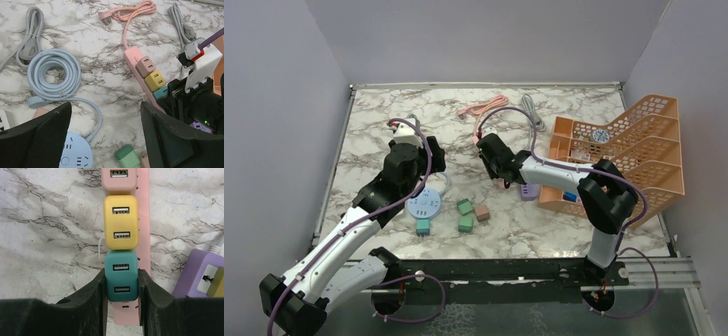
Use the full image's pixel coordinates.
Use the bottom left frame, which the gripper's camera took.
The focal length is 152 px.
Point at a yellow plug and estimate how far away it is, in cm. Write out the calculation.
Pixel: (120, 222)
Opposite edges: (120, 195), (122, 249)
Size in pixels = sqrt((122 - 120)^2 + (249 - 195)^2) = 54 px
True size ≈ 4.0 cm
Distance from the camera = focal length * true size / size in pixels = 152 * 4.0 / 54 = 11.3 cm
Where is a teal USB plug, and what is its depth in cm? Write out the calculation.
Pixel: (121, 273)
Opposite edges: (120, 250), (122, 301)
Size in pixels = sqrt((122 - 120)^2 + (301 - 250)^2) = 51 px
True size ≈ 4.0 cm
Distance from the camera = focal length * true size / size in pixels = 152 * 4.0 / 51 = 11.9 cm
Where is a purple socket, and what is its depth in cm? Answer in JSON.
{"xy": [200, 273], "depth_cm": 17.7}
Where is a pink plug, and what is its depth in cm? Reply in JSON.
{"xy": [119, 177], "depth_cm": 10.7}
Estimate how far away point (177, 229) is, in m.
0.197
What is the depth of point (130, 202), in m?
0.111
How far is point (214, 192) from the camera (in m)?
0.198
